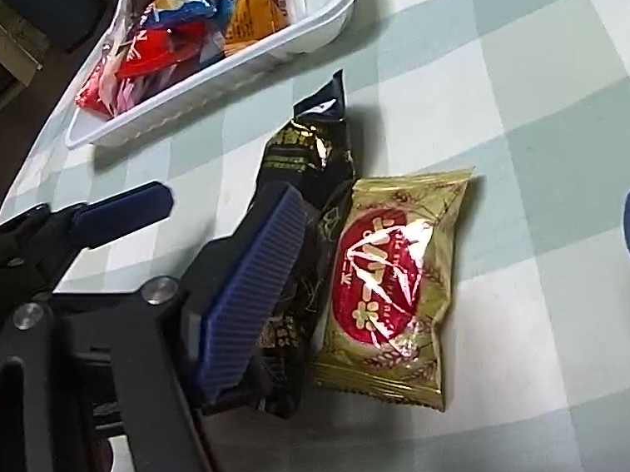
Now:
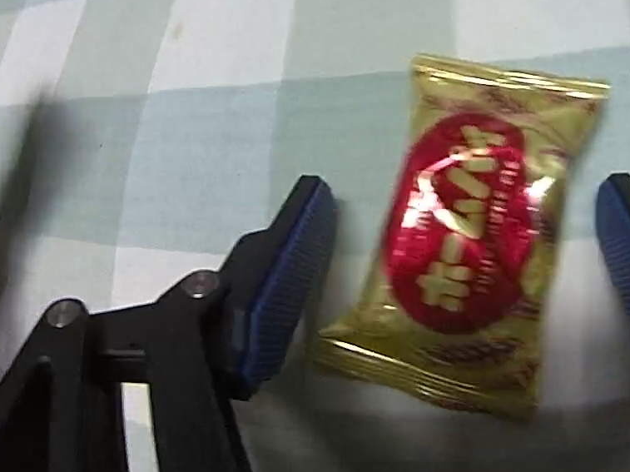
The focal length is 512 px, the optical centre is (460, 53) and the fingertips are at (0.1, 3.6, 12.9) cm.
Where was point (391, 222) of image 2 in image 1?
[335, 283]
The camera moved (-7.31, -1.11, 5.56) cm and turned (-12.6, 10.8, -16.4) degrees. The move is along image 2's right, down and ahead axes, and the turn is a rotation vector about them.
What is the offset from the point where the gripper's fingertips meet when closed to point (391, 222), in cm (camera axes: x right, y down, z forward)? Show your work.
Match in image 1: (335, 283)
Lens distortion: too large to triangulate
Depth by eye ≈ 10.2 cm
Right of the camera = (x − centre x) × depth / focal length = (391 − 460) × 10.2 / 512 = -1.4 cm
Down from the camera = (y − centre y) × depth / focal length = (222 − 53) × 10.2 / 512 = 3.4 cm
From the fingertips = (right, down, depth) − fingertips = (-1.4, 3.4, 10.2) − (0.1, 3.6, 12.9) = (-1.5, -0.2, -2.7) cm
Between the fingers? maybe
